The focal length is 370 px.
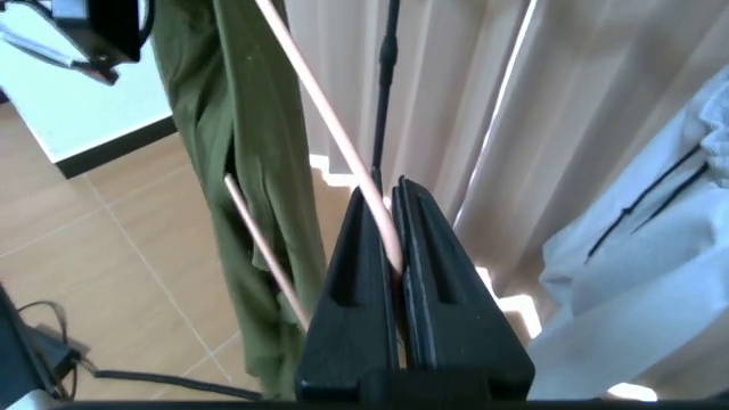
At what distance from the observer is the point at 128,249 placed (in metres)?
1.30

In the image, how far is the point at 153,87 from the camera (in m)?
1.64

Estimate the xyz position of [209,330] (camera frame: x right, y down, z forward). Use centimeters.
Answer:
(-46.9, 38.6, 112.0)

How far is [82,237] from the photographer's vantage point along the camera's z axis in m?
1.33

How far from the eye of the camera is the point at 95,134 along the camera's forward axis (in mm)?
1557

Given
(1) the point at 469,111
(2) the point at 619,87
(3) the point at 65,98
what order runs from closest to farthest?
1. (2) the point at 619,87
2. (1) the point at 469,111
3. (3) the point at 65,98

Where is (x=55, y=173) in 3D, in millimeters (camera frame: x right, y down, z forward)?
(-1289, -130, 1527)

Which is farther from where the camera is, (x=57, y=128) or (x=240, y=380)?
(x=57, y=128)

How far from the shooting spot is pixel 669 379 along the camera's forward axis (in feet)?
2.86

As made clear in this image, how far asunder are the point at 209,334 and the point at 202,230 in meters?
0.40

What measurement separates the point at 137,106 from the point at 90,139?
0.23 metres

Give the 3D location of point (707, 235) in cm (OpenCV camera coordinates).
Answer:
(26.7, 2.4, 28.1)

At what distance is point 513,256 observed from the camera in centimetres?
107.8

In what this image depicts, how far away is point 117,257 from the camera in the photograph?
4.204 ft

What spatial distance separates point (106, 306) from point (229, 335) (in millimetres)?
424

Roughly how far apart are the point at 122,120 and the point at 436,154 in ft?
4.60

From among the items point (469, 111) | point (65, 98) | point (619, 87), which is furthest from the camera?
point (65, 98)

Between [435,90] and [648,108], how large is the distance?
0.43 m

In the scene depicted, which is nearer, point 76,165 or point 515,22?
point 515,22

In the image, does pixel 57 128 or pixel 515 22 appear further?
pixel 57 128

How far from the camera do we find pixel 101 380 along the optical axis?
1.02 m

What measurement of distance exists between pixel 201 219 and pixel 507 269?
109.5cm

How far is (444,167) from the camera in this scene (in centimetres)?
107.6
